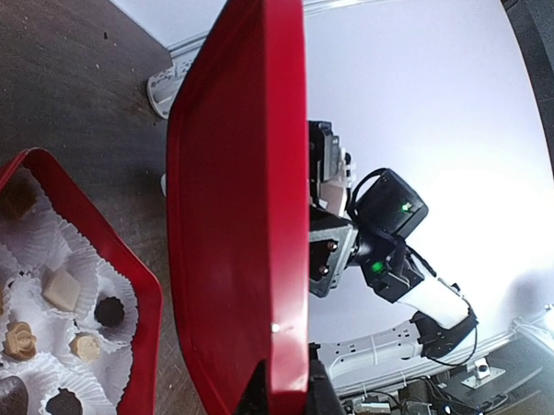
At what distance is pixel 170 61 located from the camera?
2.114 ft

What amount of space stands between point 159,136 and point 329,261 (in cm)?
39.7

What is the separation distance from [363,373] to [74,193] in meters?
0.793

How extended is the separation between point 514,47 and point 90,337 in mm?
1097

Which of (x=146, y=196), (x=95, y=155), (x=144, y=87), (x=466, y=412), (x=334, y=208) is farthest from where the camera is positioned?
(x=466, y=412)

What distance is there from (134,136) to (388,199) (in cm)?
35.6

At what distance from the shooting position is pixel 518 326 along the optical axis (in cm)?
67.0

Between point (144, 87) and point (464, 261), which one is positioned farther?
point (464, 261)

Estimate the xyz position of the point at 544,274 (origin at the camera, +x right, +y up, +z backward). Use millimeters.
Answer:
(799, -198, -671)

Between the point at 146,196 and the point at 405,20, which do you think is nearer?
the point at 146,196

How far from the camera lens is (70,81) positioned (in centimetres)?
28.2

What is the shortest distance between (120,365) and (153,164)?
0.316m

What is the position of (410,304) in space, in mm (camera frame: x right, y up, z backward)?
(185, -134, -388)

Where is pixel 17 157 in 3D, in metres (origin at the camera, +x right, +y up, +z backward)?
(-0.164, 0.032, -0.148)

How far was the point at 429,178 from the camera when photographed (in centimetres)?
69.6

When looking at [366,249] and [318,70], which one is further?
[318,70]

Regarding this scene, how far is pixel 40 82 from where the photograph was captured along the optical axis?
231mm

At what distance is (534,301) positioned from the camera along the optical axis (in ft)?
2.232

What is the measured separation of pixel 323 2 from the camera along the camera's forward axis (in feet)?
2.193

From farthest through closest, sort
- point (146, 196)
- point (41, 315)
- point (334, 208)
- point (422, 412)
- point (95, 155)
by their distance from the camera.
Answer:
point (422, 412)
point (146, 196)
point (95, 155)
point (334, 208)
point (41, 315)

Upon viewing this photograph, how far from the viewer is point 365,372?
72.5 cm

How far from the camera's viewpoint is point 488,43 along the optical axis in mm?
641

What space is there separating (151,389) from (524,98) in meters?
1.014
